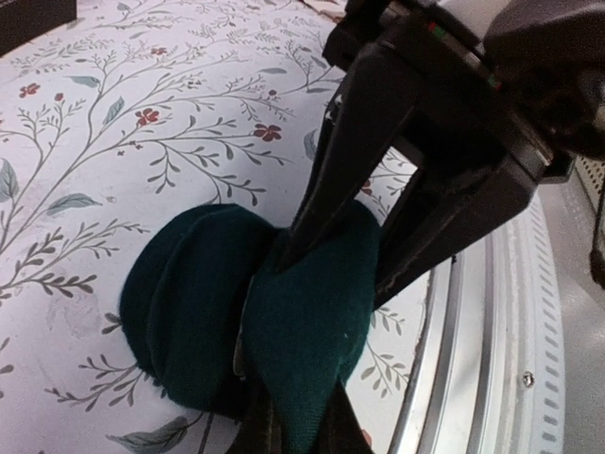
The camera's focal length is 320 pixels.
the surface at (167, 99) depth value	18.1 centimetres
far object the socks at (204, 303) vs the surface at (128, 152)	the surface at (128, 152)
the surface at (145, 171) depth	14.4 centimetres
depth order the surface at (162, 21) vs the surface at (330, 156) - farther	the surface at (162, 21)
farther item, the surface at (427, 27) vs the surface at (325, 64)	the surface at (325, 64)
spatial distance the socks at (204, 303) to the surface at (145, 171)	8.1 centimetres
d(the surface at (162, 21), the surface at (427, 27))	27.4 centimetres
